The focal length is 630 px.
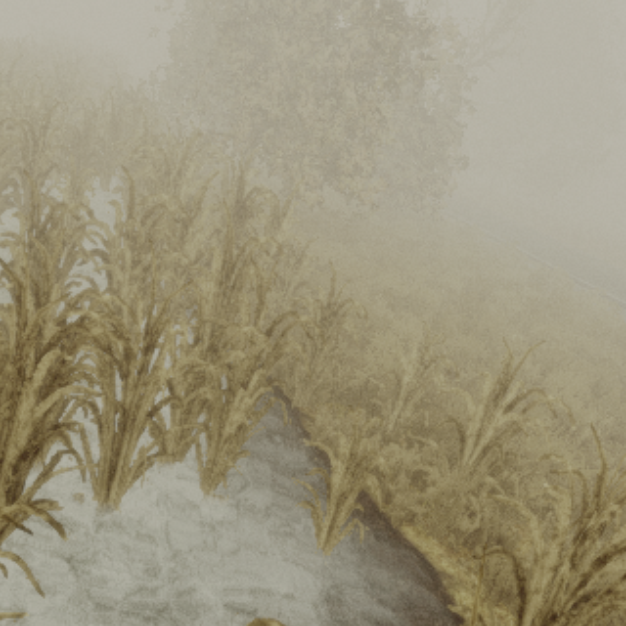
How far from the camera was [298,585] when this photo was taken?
4.36 m

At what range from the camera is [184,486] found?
4.95 m

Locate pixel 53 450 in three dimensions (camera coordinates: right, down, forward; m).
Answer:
(-2.06, 1.09, 4.82)

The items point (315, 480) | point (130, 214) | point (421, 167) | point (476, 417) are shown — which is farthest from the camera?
point (421, 167)

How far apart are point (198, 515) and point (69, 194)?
506 centimetres

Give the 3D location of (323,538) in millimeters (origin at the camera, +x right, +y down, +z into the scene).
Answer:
(60, 1641, 4621)

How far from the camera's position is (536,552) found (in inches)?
137

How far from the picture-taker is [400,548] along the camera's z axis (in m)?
5.02

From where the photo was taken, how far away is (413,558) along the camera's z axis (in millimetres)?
4961

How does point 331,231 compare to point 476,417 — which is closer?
point 476,417

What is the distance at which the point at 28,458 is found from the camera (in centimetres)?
359

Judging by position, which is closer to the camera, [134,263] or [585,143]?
[134,263]

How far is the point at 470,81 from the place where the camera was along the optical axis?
19384 millimetres

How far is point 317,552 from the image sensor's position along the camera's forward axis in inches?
184

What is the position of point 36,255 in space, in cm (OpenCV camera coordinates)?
(-243, -51, 526)

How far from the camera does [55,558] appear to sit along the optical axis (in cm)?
389

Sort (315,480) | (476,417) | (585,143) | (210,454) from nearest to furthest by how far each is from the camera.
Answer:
(210,454), (476,417), (315,480), (585,143)

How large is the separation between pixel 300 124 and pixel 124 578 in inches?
502

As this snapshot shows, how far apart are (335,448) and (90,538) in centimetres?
250

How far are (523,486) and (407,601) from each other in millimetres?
1743
